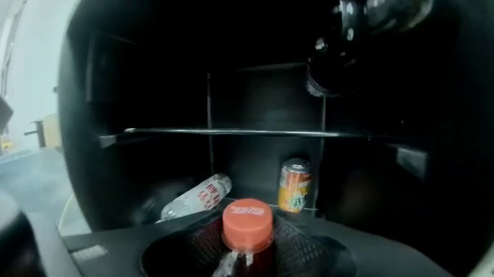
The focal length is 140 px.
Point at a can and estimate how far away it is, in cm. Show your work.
Location: (293, 186)
Edges: (279, 182), (309, 187)
Span in the image = sqrt((309 - 279)**2 + (187 - 182)**2) = 30 px
True span ~ 6.0 cm
Depth = focal length * true span / span in the image = 140 * 6.0 / 30 = 28.0 cm
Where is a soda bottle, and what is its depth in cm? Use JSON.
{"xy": [248, 228], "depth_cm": 7.5}
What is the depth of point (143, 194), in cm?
19.8
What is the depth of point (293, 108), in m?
0.300
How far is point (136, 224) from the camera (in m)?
0.178
